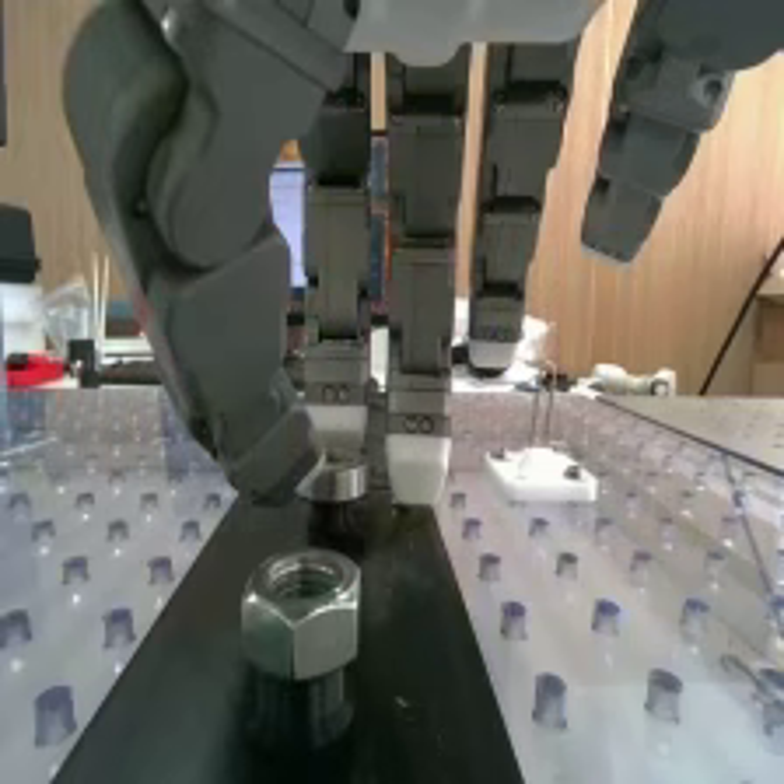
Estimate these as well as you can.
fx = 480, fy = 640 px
required jaw opening for the silver hexagonal nut ... 18 millimetres
